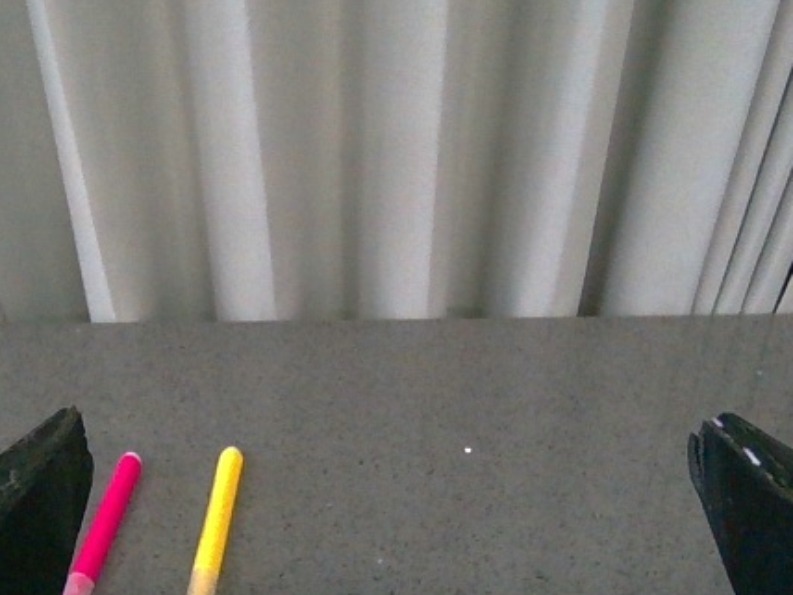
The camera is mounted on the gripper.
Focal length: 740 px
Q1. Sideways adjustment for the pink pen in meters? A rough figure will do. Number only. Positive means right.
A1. -0.14

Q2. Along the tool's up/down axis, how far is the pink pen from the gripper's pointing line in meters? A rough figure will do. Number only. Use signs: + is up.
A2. -0.28

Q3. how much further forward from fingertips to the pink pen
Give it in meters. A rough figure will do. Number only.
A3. 0.20

